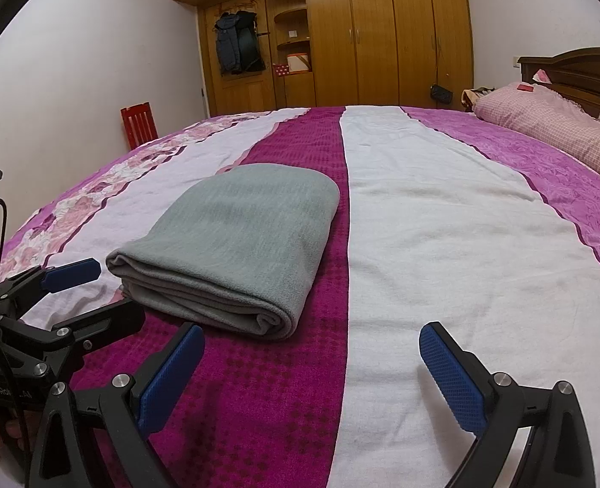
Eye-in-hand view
Measured point to point, the wooden wardrobe near 376,35 and the bed near 461,240 are 262.8 centimeters apart.
Taking the spot at pixel 255,466 as the reference, the red chair near 139,127 is farther away by 170.0 centimeters.
From the lens, the bed near 461,240 is about 19.6 centimeters away.
The distance between the lens and the wooden wardrobe near 376,35 is 183.3 centimeters.
The spot at pixel 428,457 has a depth from the camera of 7.5 centimeters.
The estimated distance from the spot at pixel 497,306 to the spot at pixel 428,457 is 10.9 centimeters.
